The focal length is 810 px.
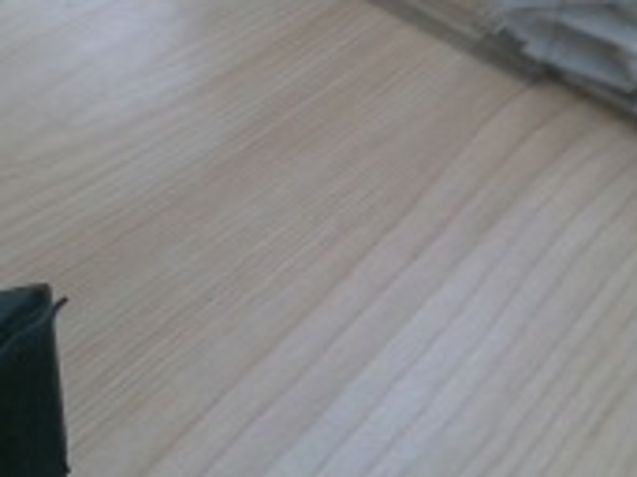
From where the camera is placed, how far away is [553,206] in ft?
0.784

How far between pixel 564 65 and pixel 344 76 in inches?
2.79

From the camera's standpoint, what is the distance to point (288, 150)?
250 mm

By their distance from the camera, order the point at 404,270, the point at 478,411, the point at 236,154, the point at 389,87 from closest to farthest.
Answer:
1. the point at 478,411
2. the point at 404,270
3. the point at 236,154
4. the point at 389,87

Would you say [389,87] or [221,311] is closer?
[221,311]

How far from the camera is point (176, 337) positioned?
20.8 cm

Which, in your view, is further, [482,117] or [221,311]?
[482,117]

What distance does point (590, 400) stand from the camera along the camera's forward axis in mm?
201

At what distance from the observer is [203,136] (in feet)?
0.830

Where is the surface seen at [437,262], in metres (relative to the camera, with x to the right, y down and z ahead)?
(0.033, 0.007, 0.225)

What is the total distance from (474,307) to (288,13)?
0.134 m

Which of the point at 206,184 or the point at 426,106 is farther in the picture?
the point at 426,106

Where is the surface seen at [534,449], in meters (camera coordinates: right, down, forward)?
(0.052, 0.051, 0.193)

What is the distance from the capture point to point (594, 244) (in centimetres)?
23.1

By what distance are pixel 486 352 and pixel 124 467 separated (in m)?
0.094

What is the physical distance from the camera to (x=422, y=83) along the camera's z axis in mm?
270

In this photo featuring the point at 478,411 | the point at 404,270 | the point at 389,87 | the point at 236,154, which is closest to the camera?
the point at 478,411

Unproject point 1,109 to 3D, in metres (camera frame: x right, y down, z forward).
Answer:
(-0.100, -0.041, 0.257)

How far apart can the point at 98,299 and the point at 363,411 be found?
0.076 m

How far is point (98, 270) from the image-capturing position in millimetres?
221

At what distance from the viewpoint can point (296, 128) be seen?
256mm

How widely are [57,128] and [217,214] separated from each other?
0.062 meters

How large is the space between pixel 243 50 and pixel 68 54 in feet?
0.193
